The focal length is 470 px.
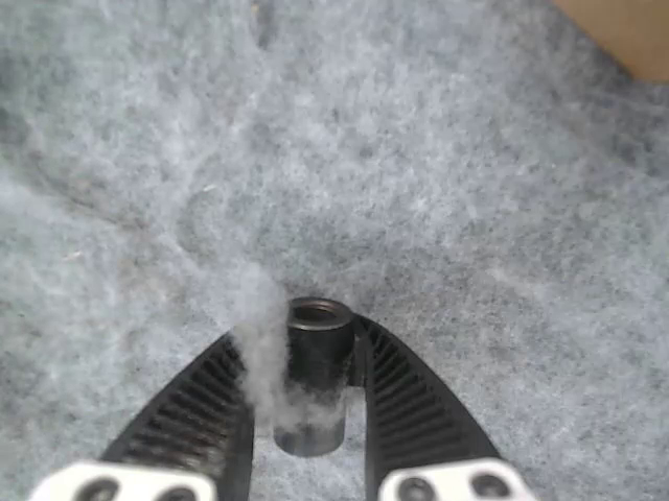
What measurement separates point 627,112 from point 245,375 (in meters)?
0.107

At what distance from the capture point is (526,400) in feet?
0.431

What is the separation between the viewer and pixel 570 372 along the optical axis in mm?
129

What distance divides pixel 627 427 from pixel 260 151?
12.7cm

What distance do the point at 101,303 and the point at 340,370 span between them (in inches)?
2.49

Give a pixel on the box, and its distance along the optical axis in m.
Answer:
(627,32), 0.097 m

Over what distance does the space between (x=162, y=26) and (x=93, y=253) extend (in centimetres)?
5.6

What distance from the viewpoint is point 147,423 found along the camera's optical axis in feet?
0.277

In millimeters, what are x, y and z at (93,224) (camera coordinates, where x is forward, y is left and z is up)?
(116, 61, 6)

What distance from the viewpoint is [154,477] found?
0.071m

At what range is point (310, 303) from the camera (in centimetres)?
11.7

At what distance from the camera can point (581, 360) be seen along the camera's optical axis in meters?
0.129

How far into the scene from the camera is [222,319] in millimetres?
123

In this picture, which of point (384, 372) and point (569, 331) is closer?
point (384, 372)

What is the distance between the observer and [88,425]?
0.427 feet

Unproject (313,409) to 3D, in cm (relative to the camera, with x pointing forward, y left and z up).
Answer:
(11.3, 0.8, -3.8)
